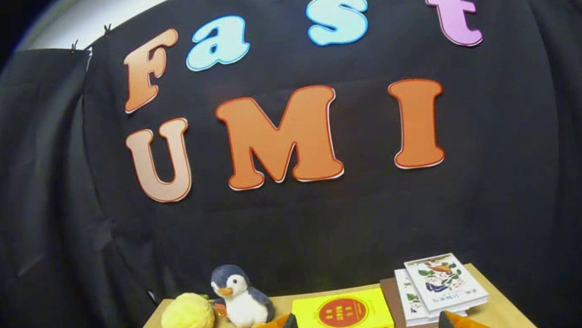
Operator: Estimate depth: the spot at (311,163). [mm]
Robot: Its depth is about 803 mm.
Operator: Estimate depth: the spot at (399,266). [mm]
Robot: Its depth is about 776 mm.
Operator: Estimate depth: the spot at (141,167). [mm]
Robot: Its depth is about 952 mm.
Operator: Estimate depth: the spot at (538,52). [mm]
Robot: Its depth is about 576 mm.
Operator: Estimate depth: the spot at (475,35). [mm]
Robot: Its depth is about 683 mm.
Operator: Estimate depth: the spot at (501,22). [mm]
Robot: Its depth is about 638 mm.
